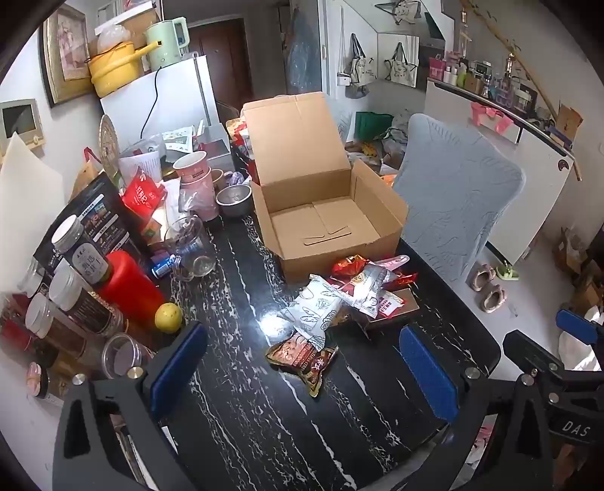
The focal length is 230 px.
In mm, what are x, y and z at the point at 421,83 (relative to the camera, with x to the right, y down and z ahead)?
(1380, -1972, 1836)

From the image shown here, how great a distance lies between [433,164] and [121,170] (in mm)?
960

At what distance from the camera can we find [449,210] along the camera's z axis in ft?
2.030

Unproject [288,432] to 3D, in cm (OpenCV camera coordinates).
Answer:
(-1.8, 26.0, 26.8)

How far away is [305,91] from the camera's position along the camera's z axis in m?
1.778

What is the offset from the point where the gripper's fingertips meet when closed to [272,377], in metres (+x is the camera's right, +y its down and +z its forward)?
(-0.045, 0.157, 0.197)

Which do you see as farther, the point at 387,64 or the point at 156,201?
the point at 387,64

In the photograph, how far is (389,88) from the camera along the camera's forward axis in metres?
1.705

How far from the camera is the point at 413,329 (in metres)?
0.095

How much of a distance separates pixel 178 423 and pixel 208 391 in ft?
0.285

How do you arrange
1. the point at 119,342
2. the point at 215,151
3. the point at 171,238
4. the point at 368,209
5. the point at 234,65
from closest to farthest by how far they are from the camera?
1. the point at 119,342
2. the point at 171,238
3. the point at 368,209
4. the point at 215,151
5. the point at 234,65

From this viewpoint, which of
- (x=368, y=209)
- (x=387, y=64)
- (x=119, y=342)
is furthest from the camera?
(x=387, y=64)

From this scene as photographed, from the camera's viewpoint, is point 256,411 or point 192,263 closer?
point 256,411

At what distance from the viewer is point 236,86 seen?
2.912m

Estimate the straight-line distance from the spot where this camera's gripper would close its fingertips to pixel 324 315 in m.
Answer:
0.202

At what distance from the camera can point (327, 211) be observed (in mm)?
564

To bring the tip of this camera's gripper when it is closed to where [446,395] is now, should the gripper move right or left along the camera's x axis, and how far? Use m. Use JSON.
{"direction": "right", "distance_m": 0.051}

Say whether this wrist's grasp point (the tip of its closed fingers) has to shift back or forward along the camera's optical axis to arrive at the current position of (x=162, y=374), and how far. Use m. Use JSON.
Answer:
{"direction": "back", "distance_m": 0.066}

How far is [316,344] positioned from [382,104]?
2424 millimetres

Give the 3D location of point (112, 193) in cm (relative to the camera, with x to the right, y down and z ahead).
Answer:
(-36.3, -12.0, 32.5)

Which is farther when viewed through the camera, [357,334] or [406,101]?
[406,101]

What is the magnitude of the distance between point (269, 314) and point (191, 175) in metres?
0.354

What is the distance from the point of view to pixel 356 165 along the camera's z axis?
0.520 meters

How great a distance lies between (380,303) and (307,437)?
0.232m

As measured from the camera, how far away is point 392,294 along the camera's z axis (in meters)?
0.353

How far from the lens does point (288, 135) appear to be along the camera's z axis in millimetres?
516

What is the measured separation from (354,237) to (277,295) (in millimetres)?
213
